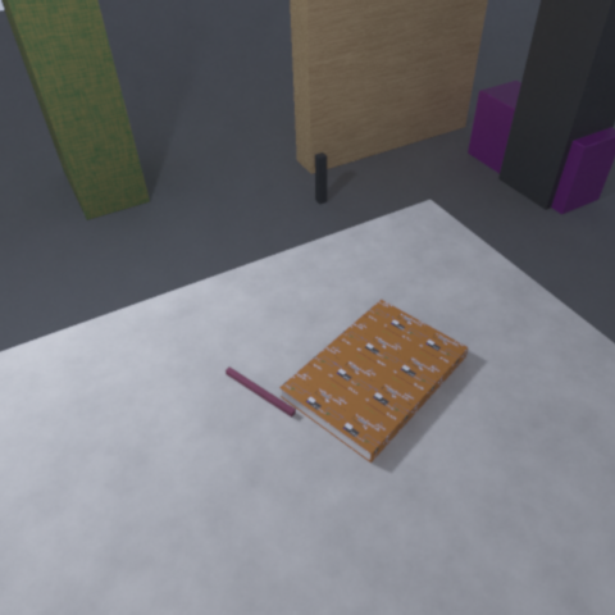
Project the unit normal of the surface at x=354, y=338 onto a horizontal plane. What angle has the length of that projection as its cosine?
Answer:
About 90°.
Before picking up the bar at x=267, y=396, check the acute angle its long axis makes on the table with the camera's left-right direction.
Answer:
About 39°.
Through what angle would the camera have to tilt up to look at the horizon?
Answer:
About 44°.
